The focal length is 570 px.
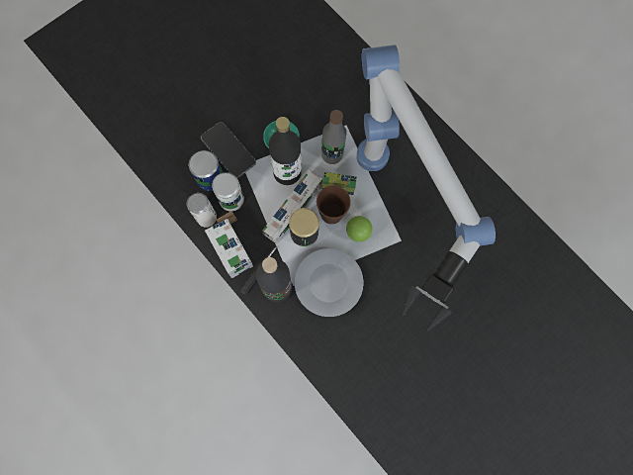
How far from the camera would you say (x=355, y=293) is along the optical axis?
143.8 centimetres

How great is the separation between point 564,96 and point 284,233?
181.6 centimetres

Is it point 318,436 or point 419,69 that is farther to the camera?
point 419,69

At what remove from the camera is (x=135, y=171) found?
1.52 meters

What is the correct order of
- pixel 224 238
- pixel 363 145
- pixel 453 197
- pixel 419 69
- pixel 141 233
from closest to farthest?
pixel 453 197, pixel 224 238, pixel 363 145, pixel 141 233, pixel 419 69

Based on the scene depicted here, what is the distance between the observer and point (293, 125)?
153.2 centimetres

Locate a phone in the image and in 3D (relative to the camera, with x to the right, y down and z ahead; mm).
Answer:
(227, 149), at (-239, -236, 1531)

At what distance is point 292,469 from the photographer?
7.315 feet

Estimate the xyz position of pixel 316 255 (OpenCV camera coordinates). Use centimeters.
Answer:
(0.1, 4.7, 145.9)

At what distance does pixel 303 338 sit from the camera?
142.2 cm

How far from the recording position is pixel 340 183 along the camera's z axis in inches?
56.86

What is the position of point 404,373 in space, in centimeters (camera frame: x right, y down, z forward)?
(21.7, 33.7, 140.6)

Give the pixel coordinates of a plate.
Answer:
(328,282)

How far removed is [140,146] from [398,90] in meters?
0.72

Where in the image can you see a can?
(205, 168)

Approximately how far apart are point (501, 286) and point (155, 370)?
4.843 feet

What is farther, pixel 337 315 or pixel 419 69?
pixel 419 69

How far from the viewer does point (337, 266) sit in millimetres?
1463

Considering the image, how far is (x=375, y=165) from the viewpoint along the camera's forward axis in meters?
1.50

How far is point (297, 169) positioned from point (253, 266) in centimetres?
27.3

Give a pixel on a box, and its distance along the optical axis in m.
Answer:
(228, 248), 1.396 m
